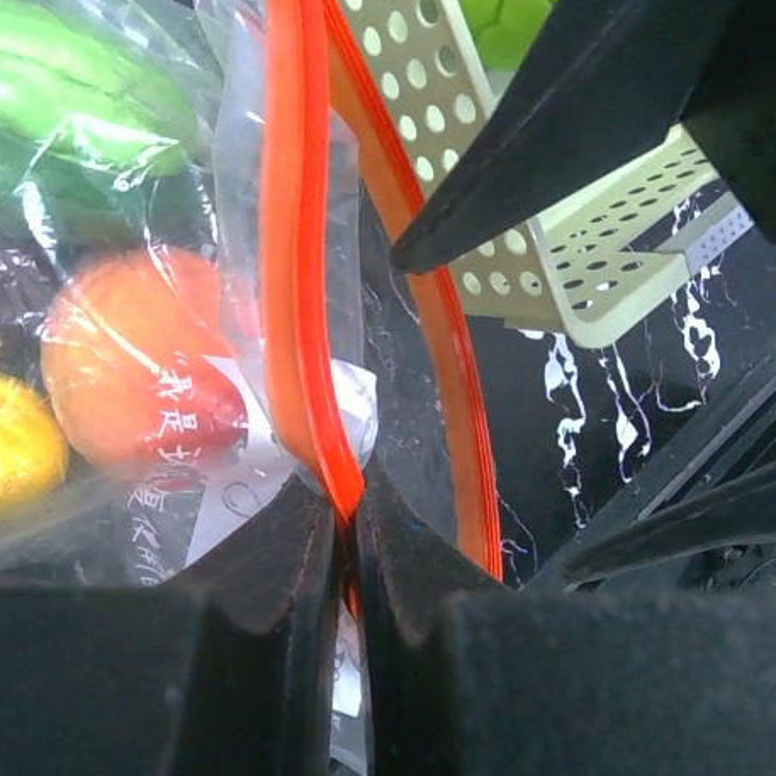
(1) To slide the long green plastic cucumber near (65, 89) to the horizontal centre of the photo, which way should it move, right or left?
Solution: Right.
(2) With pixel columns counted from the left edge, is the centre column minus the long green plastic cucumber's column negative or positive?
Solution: Positive.
